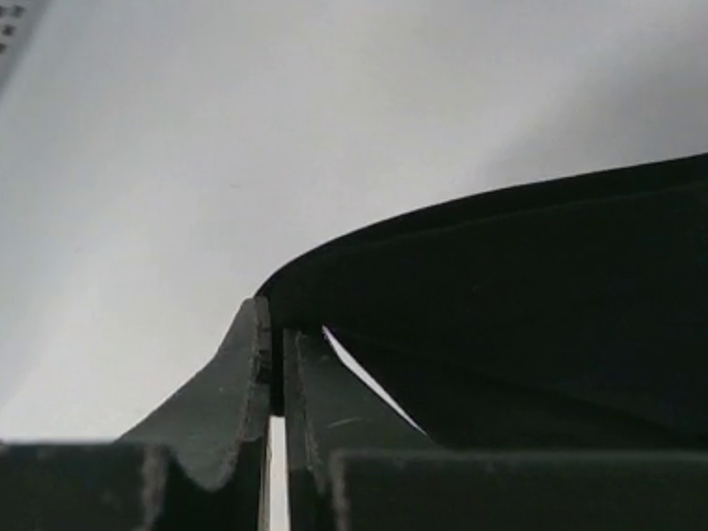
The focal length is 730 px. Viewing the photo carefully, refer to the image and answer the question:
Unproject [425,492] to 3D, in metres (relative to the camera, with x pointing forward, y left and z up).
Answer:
(0.033, -0.003, -0.010)

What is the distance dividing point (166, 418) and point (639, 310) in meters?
0.170

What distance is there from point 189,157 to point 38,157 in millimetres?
95

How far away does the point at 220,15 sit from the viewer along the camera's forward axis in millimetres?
304

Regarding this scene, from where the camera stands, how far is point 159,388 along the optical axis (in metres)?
0.343

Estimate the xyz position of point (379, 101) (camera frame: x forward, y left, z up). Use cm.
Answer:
(28.2, -0.9, 6.4)

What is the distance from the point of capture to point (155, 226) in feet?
1.087

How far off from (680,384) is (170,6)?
0.249 metres

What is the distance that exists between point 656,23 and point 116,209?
23.9 cm

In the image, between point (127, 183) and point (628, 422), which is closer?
point (628, 422)

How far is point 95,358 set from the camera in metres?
0.357

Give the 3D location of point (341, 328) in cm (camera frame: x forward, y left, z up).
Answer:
(15.7, 0.3, -1.3)

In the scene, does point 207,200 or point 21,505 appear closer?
point 21,505

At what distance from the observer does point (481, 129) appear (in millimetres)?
269

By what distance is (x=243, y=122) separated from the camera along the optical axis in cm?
30.6

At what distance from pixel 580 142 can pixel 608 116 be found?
12mm

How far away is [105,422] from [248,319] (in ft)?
0.873

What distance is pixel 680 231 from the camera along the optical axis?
214 millimetres

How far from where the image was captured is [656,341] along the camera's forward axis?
0.735 feet

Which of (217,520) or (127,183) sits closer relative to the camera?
(217,520)

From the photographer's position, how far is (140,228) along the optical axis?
0.335m

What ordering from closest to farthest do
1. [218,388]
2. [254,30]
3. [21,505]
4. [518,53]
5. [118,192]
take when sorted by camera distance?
[21,505] < [218,388] < [518,53] < [254,30] < [118,192]

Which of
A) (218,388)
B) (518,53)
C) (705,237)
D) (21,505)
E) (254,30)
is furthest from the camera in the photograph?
(254,30)
